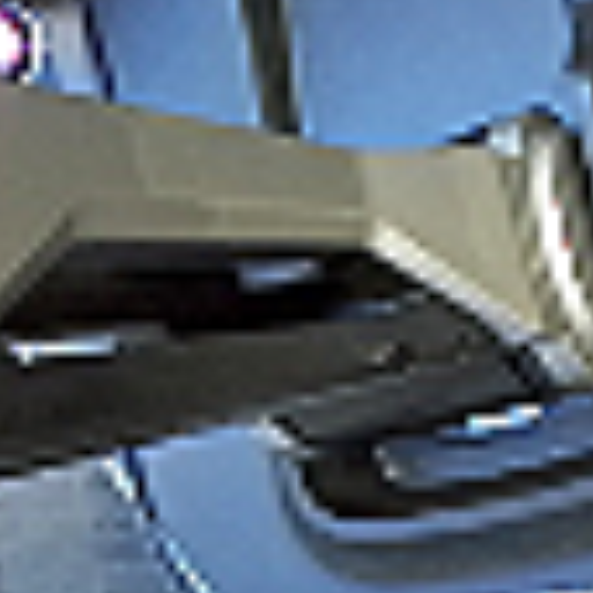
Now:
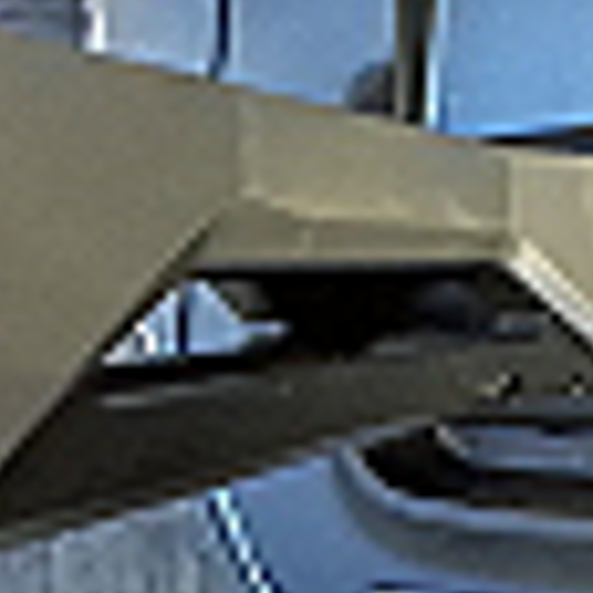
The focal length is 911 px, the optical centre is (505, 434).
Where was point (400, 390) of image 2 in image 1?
[292, 355]
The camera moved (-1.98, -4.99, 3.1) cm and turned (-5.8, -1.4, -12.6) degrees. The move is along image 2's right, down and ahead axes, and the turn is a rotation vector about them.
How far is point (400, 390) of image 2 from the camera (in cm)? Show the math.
In image 1: (292, 355)
Lens distortion: small
With the camera's turn undone = (292, 355) rotated by (5.8, 1.4, 12.6) degrees = (345, 219)
Parallax in y = 219 − 390 = -171 px
Pixels from centre = 219 − 434 = -215 px
Depth = (focal length × move down − pixels from centre × move ahead) ÷ parallax = (911 × (-4.99) − (-215) × 3.1) ÷ (-171) = (-4545.89 − (-666.5)) ÷ (-171) = -3879.39 ÷ (-171) = 22.7 cm
